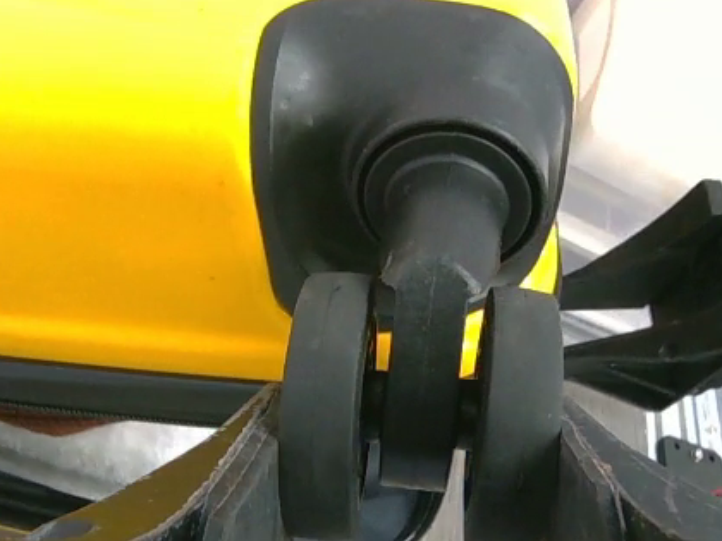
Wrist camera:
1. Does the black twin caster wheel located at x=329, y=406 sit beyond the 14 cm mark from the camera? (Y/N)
N
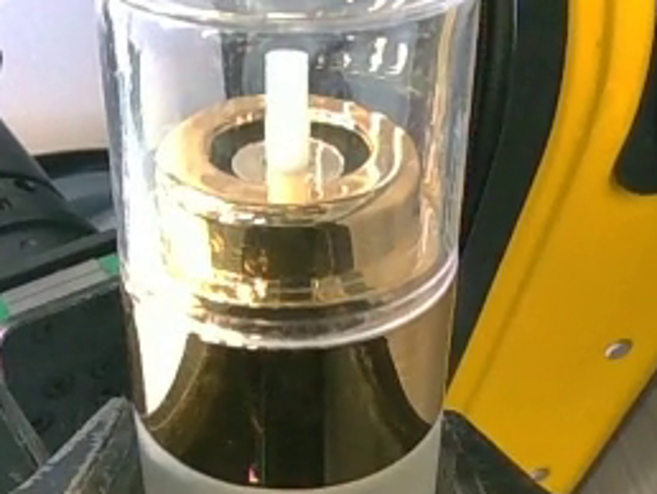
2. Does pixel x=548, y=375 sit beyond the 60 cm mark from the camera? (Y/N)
N
